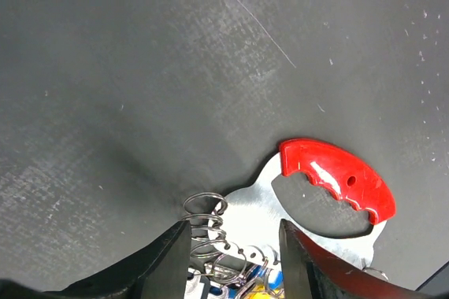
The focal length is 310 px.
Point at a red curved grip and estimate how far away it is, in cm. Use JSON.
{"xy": [332, 168], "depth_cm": 18.5}
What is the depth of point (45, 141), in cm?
12.8
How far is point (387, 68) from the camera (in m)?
0.176
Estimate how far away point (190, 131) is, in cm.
14.9
